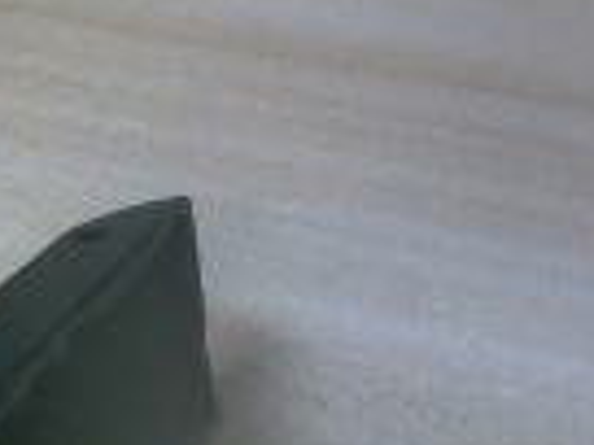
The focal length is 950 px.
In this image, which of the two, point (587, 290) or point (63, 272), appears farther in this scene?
point (587, 290)

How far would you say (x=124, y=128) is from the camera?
0.410 ft

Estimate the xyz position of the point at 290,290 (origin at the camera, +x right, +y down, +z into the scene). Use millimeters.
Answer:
(0, 8, 111)

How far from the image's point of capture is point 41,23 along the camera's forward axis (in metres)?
0.14

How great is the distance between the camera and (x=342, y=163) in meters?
0.12

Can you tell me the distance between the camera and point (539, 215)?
0.11 meters

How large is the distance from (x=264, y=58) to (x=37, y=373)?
0.07 metres

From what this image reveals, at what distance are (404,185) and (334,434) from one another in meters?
0.03

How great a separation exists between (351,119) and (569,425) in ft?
0.15

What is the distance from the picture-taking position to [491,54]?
0.12m

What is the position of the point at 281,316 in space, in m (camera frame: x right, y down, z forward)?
(-0.001, 0.010, 0.110)

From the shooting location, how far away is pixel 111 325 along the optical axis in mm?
76

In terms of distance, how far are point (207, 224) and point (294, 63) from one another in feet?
0.08

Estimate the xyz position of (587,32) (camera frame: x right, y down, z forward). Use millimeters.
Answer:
(37, -25, 118)

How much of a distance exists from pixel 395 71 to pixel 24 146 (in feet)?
0.15

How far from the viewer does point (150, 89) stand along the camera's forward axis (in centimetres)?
12.7

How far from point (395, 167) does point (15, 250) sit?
4.5 centimetres

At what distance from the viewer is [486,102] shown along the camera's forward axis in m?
0.12

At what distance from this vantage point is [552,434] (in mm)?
97
